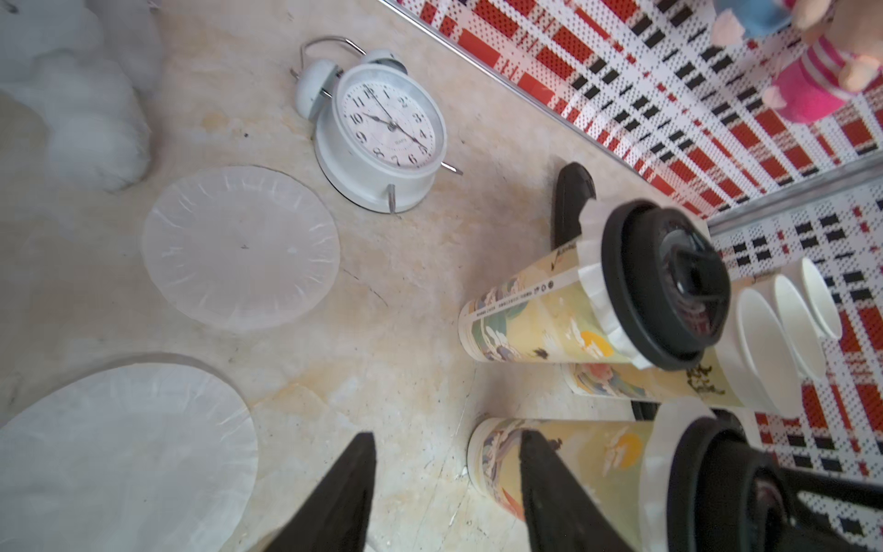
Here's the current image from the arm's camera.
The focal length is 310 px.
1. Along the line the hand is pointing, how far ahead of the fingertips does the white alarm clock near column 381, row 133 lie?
About 22.6 cm along the axis.
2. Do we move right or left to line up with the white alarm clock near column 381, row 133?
That's left.
